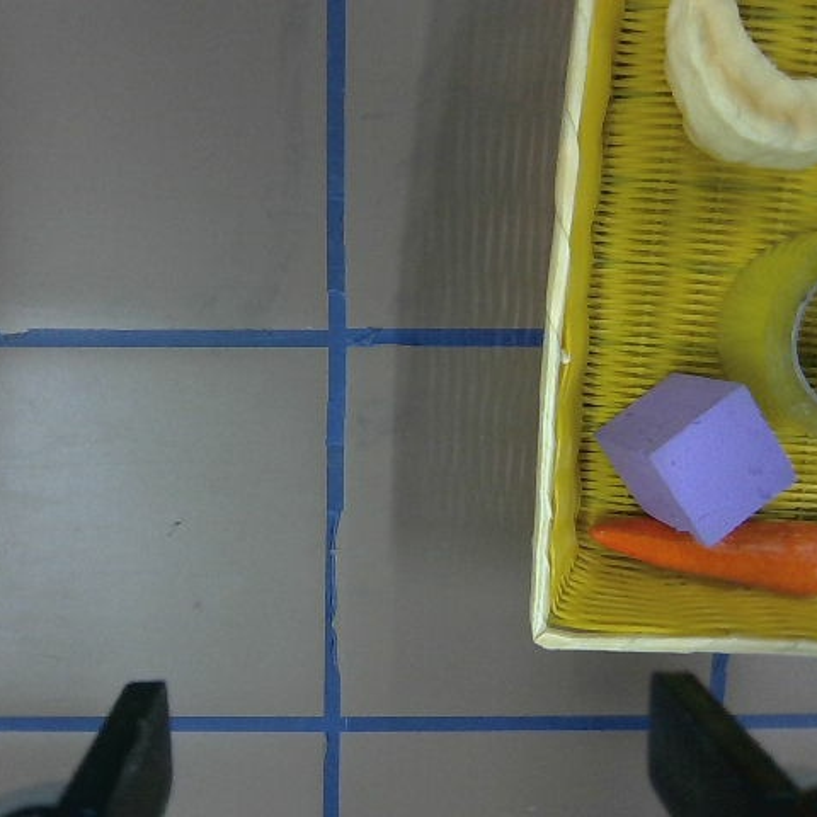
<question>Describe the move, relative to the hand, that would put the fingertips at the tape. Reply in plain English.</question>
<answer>Approximately 7.7 in right, 3.3 in up and 9.8 in forward.</answer>
